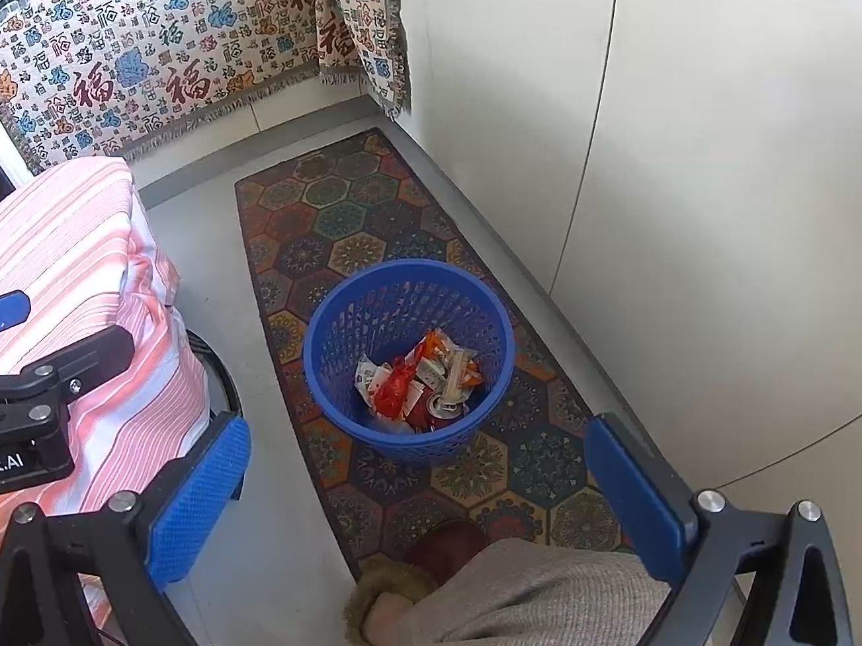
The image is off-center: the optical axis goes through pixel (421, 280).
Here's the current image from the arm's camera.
Q1. What is the 3D position of the furry slipper relative to the camera, given as x, y, z in cm with axes x right, y down, z forward?
A1. (-2.2, 35.5, 41.3)

